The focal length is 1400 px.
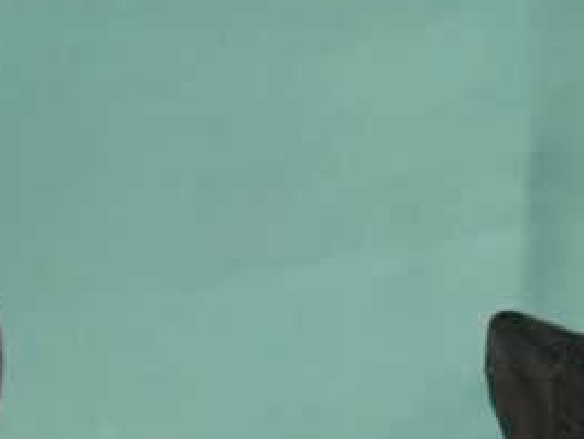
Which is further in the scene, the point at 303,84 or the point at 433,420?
the point at 433,420

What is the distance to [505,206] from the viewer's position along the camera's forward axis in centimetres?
43.5

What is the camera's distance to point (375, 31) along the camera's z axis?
40.5cm

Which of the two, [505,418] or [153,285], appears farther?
[153,285]

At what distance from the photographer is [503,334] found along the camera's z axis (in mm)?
162

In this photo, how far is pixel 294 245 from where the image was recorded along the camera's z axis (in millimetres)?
426

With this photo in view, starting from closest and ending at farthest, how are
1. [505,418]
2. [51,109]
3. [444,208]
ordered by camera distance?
[505,418] < [51,109] < [444,208]

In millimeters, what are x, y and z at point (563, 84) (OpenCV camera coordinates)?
(80, -40, 423)

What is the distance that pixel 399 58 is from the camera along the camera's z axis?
410 mm

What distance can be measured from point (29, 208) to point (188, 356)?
7.0cm

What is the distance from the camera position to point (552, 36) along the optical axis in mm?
416

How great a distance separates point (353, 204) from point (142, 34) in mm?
83

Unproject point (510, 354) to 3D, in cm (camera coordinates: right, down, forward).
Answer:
(2.4, 1.5, 15.7)

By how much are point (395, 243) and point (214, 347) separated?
0.211ft

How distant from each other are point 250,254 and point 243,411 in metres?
0.055

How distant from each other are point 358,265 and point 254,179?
0.045 m

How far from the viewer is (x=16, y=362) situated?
1.392ft

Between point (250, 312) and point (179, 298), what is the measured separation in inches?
0.89

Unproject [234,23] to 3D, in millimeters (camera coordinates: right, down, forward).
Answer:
(-16, -55, 396)

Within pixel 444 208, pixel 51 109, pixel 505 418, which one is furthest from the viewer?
pixel 444 208

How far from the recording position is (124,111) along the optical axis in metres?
0.400

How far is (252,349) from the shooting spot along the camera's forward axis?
0.438 meters

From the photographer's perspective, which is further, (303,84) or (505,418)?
(303,84)
